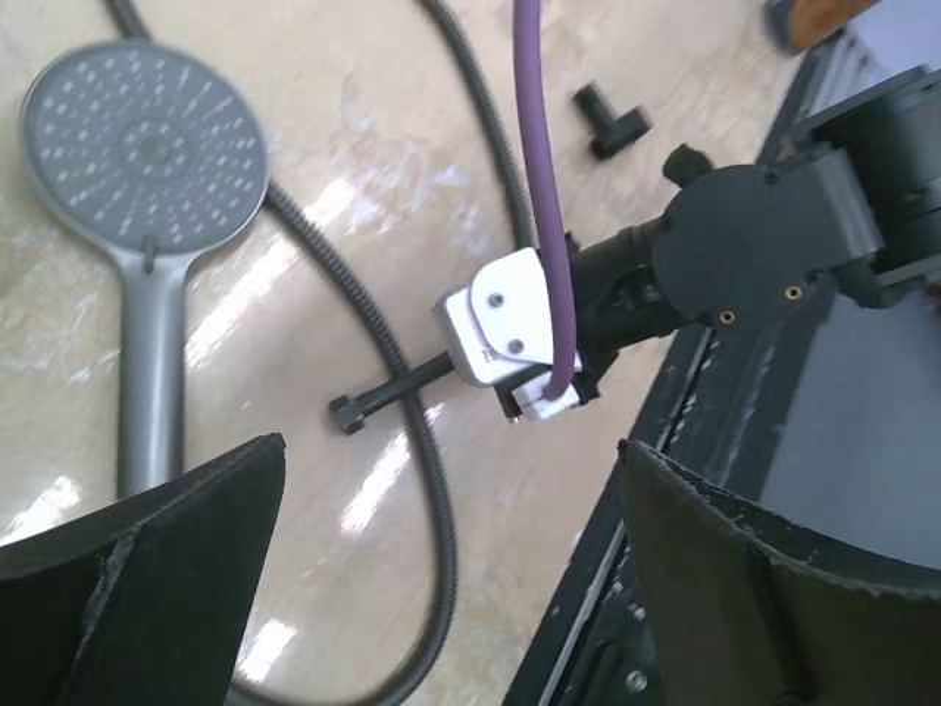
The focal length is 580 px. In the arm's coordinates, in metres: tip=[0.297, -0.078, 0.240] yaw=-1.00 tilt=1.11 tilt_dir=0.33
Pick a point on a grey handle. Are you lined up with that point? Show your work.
Grey handle: at (155, 294)
Going straight down, the gripper lands at: (302, 471)
Error right in the image ≈ -0.086 m
Error up in the image ≈ 0.091 m
Image right, in the arm's axes = (cos(yaw), sin(yaw)) = (cos(-1.00), sin(-1.00)) = (0.540, -0.841)
Image up, in the arm's axes = (-sin(yaw), cos(yaw)) = (0.841, 0.540)
Move = error right · image right + error up · image up = -0.086 · (0.540, -0.841) + 0.091 · (0.841, 0.540) = (0.030, 0.121) m
New position = tip + move = (0.297, -0.078) + (0.030, 0.121) = (0.327, 0.043) m
Distance to move = √(0.030² + 0.121²) = 0.125 m
Lined up (within 0.02 m)? 0.125 ≥ 0.02, so no
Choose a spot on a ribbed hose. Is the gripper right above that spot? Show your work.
Ribbed hose: at (518, 206)
Going straight down, the gripper lands at: (302, 471)
Error right in the image ≈ 0.150 m
Error up in the image ≈ 0.203 m
Image right, in the arm's axes = (cos(yaw), sin(yaw)) = (cos(-1.00), sin(-1.00)) = (0.540, -0.841)
Image up, in the arm's axes = (-sin(yaw), cos(yaw)) = (0.841, 0.540)
Move = error right · image right + error up · image up = 0.150 · (0.540, -0.841) + 0.203 · (0.841, 0.540) = (0.252, -0.017) m
New position = tip + move = (0.297, -0.078) + (0.252, -0.017) = (0.549, -0.095) m
Distance to move = √(0.252² + (-0.017)²) = 0.253 m
Lined up (within 0.02 m)? 0.253 ≥ 0.02, so no
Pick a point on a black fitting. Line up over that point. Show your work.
Black fitting: at (615, 133)
Going straight down, the gripper lands at: (302, 471)
Error right in the image ≈ 0.236 m
Error up in the image ≈ 0.285 m
Image right, in the arm's axes = (cos(yaw), sin(yaw)) = (cos(-1.00), sin(-1.00)) = (0.540, -0.841)
Image up, in the arm's axes = (-sin(yaw), cos(yaw)) = (0.841, 0.540)
Move = error right · image right + error up · image up = 0.236 · (0.540, -0.841) + 0.285 · (0.841, 0.540) = (0.367, -0.045) m
New position = tip + move = (0.297, -0.078) + (0.367, -0.045) = (0.664, -0.123) m
Distance to move = √(0.367² + (-0.045)²) = 0.370 m
Lined up to begin with (within 0.02 m)? 0.370 ≥ 0.02, so no
